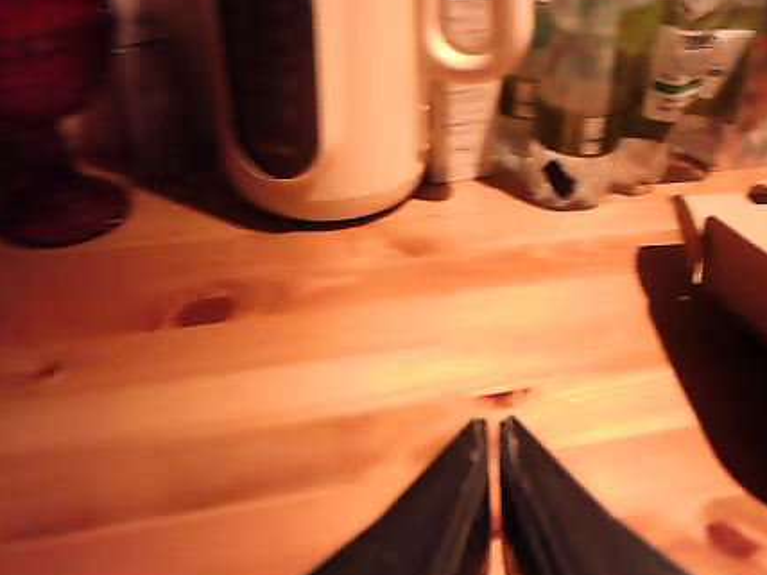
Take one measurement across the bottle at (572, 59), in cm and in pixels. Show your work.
Real span ≈ 4.8 cm
Edge pixels: (544, 56), (616, 65)
Span in pixels = √((616 - 544)² + (65 - 56)²) = 73 px
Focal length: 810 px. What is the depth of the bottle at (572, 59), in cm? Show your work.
Distance from the camera = focal length × real span / span in pixels = 810 × 4.8 / 73 = 53.3 cm
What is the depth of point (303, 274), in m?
0.54
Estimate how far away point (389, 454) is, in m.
0.41
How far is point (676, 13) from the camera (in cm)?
54.5
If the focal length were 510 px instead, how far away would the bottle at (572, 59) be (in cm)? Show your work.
Distance from the camera = focal length × real span / span in pixels = 510 × 4.8 / 73 = 33.5 cm
